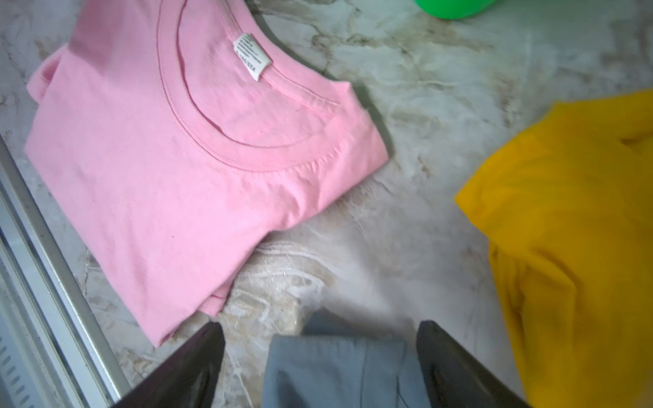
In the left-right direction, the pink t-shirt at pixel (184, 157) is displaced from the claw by 4 inches to the left.
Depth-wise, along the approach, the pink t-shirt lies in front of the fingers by 5 inches.
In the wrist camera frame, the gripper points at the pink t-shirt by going up.
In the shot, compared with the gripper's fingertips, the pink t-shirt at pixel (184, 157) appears higher.
